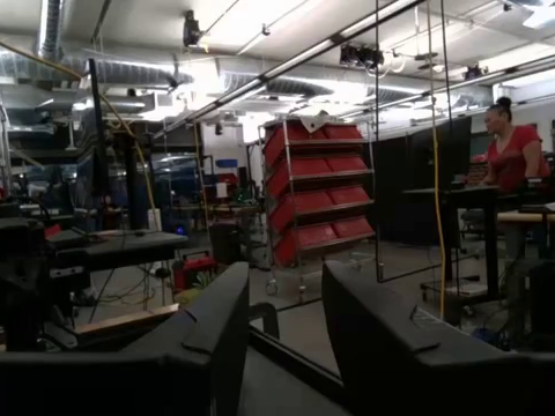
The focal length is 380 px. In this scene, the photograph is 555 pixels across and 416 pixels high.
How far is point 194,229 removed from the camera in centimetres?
515.5

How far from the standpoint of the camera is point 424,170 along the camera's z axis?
317.3 cm

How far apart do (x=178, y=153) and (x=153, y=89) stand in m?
0.931

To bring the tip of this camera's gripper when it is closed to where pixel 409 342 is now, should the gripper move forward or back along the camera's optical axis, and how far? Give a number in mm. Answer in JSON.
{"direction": "back", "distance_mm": 46}

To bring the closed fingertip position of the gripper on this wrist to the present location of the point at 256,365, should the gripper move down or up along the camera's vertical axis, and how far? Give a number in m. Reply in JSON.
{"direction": "down", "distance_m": 0.231}

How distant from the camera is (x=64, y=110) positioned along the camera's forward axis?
463.6 centimetres

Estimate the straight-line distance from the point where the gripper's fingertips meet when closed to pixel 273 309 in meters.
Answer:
0.693

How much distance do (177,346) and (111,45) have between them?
5146mm

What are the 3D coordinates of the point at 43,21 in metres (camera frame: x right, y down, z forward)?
(-2.151, -1.716, 3.269)

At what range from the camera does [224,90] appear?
5190 millimetres

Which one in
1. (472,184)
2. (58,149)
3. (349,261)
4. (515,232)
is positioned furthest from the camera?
(58,149)

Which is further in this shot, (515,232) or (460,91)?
(460,91)

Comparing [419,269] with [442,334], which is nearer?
[442,334]

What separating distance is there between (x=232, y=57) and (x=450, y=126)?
323.9 cm

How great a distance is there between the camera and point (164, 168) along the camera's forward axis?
17.189 ft

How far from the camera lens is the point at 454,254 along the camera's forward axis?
3734 millimetres

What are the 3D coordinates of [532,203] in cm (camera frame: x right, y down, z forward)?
(167.5, -2.6, 258.2)

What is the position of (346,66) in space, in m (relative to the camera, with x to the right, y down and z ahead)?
(0.997, -2.079, 5.585)

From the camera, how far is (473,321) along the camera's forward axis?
263.4 cm

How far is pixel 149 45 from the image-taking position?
14.751 feet

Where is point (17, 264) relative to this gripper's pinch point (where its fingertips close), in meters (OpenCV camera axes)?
(-0.360, 0.058, 0.378)

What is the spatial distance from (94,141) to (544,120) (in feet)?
19.418

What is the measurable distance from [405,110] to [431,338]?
19.809 feet

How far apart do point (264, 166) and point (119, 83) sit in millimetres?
2310

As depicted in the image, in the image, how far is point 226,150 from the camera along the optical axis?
554.0cm

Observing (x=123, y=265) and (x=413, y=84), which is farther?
(x=413, y=84)

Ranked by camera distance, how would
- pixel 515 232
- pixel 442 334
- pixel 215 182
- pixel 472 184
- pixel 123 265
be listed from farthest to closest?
pixel 215 182, pixel 472 184, pixel 515 232, pixel 123 265, pixel 442 334
